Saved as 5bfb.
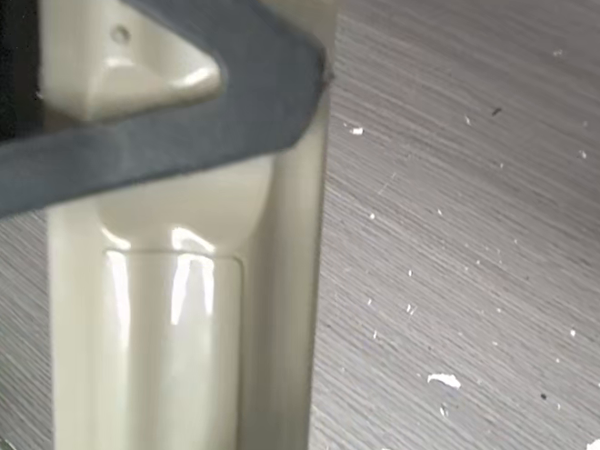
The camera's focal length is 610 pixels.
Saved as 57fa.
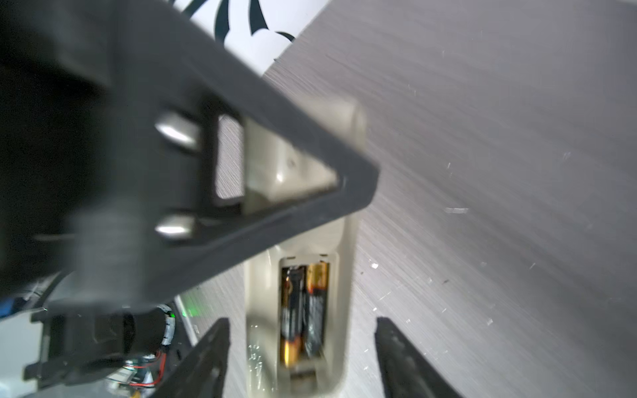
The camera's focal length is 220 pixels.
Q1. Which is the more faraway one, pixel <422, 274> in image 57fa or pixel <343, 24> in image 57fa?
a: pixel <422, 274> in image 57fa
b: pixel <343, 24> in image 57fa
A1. b

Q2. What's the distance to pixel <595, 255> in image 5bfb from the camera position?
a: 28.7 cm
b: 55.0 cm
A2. a

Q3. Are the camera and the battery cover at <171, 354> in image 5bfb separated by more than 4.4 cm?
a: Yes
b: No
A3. a

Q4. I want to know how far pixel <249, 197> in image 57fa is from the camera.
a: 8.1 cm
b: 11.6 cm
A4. a

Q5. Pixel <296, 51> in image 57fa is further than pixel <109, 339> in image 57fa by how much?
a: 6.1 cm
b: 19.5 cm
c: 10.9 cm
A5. b

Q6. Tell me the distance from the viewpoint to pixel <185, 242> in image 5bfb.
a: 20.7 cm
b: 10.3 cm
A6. b

